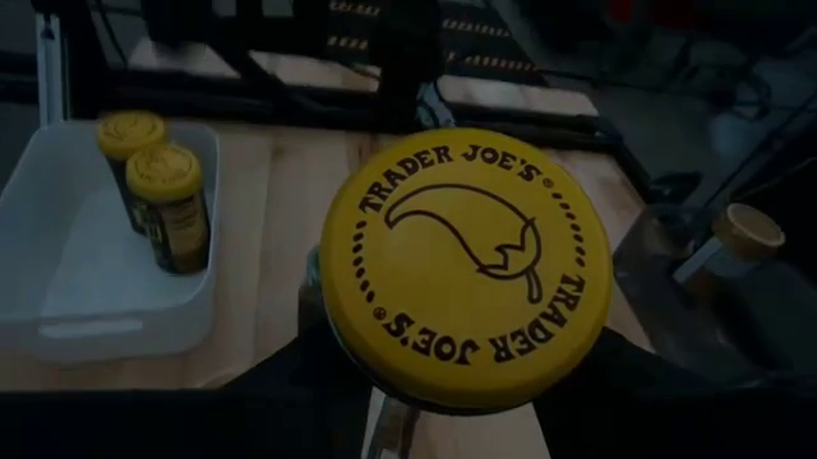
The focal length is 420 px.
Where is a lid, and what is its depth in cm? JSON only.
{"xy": [466, 268], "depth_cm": 6.7}
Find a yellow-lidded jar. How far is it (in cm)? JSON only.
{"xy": [162, 172], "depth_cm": 30.0}
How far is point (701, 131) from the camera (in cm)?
280.8
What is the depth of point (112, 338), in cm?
28.8
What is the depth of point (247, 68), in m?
0.484
